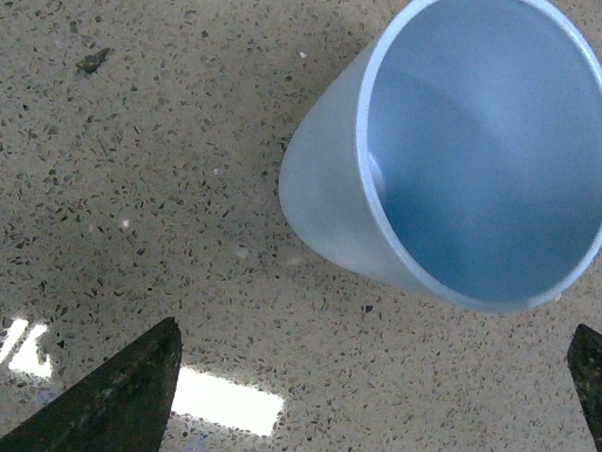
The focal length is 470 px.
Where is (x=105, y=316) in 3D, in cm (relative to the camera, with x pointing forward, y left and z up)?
(17.2, 7.0, -3.3)

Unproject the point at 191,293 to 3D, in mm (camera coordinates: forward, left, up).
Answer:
(183, 42, -26)

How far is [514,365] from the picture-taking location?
23.6 centimetres

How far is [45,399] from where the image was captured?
0.164 metres

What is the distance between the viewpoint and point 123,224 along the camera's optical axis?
17.5 centimetres

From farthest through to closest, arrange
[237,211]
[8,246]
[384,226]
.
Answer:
[237,211] > [8,246] > [384,226]

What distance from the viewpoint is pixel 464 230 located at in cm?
16.0

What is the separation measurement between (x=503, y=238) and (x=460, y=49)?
57 millimetres

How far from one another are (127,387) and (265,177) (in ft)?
0.411

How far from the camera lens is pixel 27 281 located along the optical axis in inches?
6.46

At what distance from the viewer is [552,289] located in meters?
0.110

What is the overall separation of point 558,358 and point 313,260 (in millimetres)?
156

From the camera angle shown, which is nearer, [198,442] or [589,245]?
[589,245]

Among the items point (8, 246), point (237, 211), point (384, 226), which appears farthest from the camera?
point (237, 211)

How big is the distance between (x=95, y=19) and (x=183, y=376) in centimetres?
13.6

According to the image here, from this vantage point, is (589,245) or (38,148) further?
(38,148)

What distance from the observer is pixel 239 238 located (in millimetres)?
190

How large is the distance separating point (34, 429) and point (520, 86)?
0.465 ft

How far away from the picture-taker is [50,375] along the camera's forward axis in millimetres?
165

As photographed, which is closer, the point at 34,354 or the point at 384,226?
the point at 384,226

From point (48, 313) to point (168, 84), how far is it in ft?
0.307

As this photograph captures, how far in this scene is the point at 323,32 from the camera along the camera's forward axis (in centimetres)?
20.7

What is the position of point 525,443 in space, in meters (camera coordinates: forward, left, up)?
(0.236, -0.120, -0.117)
